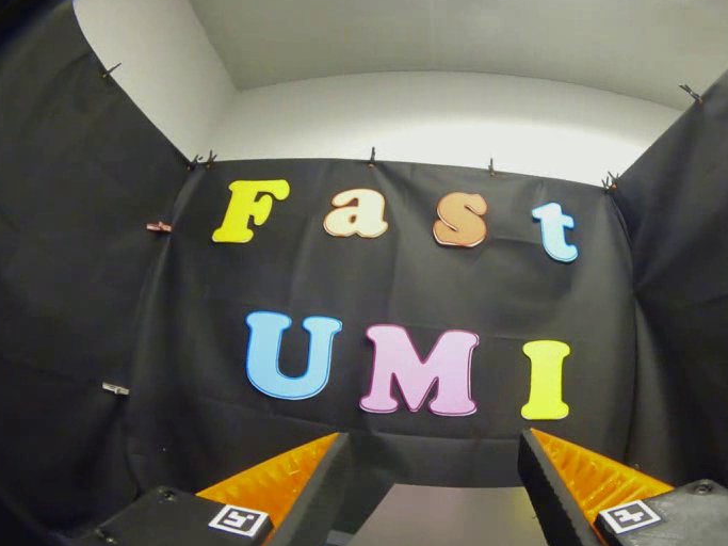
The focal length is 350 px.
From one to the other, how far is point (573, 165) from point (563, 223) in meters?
0.56

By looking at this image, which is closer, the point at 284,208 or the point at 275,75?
the point at 284,208

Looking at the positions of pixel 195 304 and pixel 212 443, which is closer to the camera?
pixel 212 443

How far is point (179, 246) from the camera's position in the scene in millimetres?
1294

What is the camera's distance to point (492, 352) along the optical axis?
0.99m

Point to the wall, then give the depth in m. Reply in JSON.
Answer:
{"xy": [430, 119], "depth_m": 1.692}

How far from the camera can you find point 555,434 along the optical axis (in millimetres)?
829

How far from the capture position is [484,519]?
35.5cm

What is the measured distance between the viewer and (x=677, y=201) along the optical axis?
0.73 meters

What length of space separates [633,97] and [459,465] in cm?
278.3

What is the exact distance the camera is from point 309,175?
1383 mm

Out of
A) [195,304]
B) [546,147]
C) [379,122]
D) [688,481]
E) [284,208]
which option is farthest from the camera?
[379,122]

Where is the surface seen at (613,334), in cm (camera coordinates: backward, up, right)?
(-90.7, -22.7, 80.0)

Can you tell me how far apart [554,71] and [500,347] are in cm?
212.5

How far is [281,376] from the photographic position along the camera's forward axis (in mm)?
1033

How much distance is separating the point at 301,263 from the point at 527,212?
0.85m

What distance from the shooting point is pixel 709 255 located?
1.892ft

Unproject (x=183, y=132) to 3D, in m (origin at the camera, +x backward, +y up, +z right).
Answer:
(-1.969, 1.078, -1.285)
